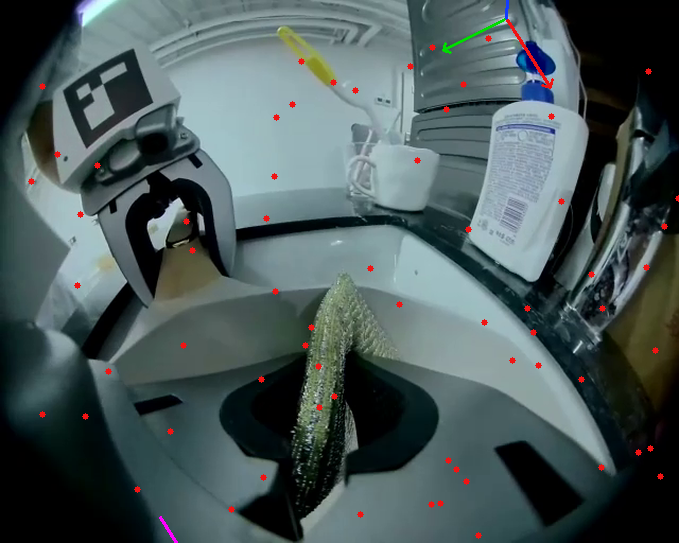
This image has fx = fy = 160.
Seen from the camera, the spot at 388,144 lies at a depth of 178 millimeters.
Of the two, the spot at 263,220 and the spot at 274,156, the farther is the spot at 274,156.
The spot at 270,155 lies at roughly 1458 millimeters from the camera.
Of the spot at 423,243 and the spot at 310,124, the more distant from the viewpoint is the spot at 310,124.
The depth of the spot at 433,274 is 165 millimeters.
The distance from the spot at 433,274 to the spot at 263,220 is 211 millimeters.
